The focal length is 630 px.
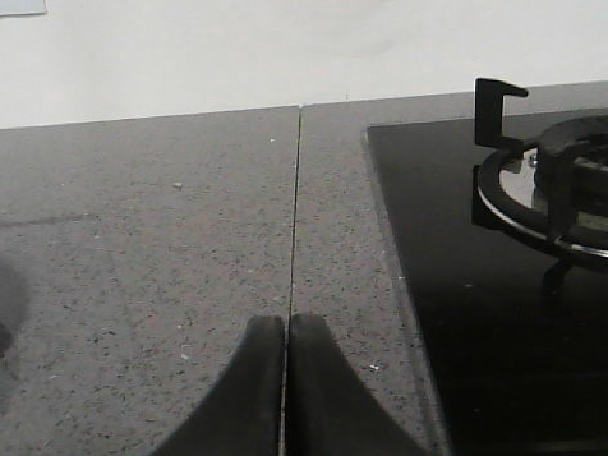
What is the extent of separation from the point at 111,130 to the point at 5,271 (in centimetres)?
26.4

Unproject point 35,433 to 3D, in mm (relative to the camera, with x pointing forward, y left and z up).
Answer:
(251, 107, -82)

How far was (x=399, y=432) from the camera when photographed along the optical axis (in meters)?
0.079

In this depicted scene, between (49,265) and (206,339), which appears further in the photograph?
(49,265)

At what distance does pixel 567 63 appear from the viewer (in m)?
0.617

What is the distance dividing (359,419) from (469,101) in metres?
0.559

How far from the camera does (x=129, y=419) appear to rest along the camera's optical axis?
25.4cm

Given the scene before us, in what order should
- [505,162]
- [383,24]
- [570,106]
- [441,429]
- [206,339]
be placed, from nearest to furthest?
[441,429], [206,339], [505,162], [570,106], [383,24]

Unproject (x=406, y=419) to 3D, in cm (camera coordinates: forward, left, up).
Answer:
(24.2, -3.9, -7.3)

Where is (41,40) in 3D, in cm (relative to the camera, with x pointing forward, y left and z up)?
(61.0, 25.8, 18.5)

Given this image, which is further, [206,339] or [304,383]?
[206,339]

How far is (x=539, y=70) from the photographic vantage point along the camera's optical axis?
621mm

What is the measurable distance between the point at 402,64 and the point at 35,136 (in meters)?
0.370

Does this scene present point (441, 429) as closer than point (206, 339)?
Yes

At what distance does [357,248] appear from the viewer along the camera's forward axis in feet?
1.199

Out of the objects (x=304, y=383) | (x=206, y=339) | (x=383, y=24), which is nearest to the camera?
(x=304, y=383)

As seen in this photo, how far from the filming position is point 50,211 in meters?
0.452

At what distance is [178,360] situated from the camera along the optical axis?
11.26 inches

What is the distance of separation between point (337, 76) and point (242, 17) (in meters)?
0.110

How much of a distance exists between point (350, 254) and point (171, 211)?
142 millimetres

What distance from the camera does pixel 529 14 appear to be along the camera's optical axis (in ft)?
1.956

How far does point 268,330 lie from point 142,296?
24.3cm

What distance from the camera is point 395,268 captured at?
34.2cm
